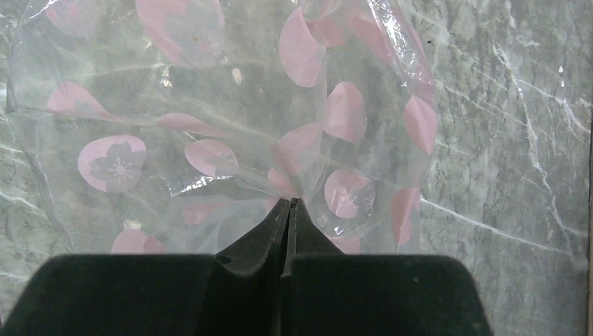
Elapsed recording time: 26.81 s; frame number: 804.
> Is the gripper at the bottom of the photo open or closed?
The gripper is closed.
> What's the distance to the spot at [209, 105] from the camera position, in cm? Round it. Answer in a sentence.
The camera is 17 centimetres from the spot at [209, 105].
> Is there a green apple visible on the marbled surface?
No, there is not.
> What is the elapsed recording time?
26.81 s
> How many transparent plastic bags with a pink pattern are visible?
There is one such bag visible.
